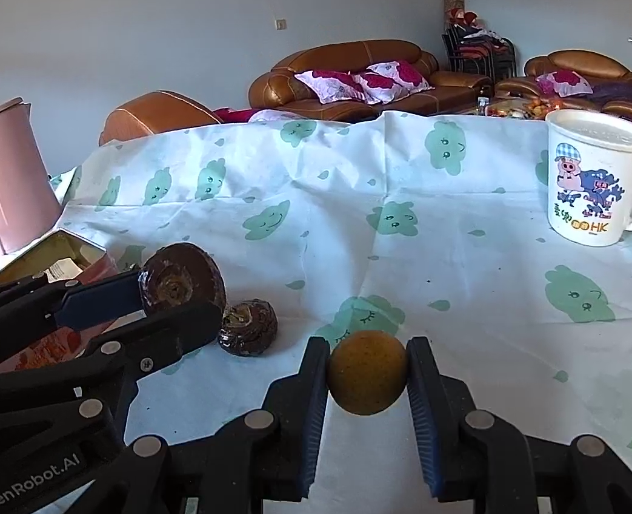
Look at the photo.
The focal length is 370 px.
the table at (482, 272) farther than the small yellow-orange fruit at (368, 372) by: 140 mm
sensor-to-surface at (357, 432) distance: 157 mm
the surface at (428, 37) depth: 3628 mm
